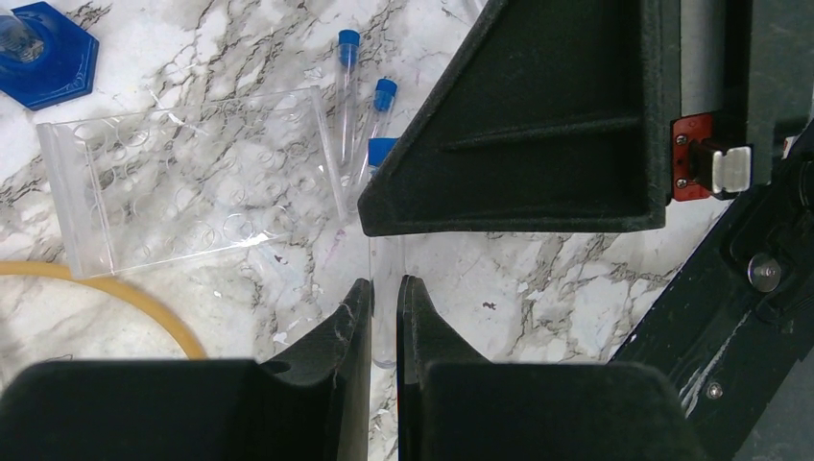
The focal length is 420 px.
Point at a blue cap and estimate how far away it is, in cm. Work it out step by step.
Location: (385, 85)
Edge pixels: (379, 111), (389, 80)
Size in pixels = sqrt((389 - 379)^2 + (111 - 80)^2) = 33 px
Physical size ≈ 1.9 cm
Distance from the camera = focal length * physical size / size in pixels = 420 * 1.9 / 33 = 24.2 cm
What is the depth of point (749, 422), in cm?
30.8
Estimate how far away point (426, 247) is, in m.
0.264
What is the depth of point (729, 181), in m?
0.083
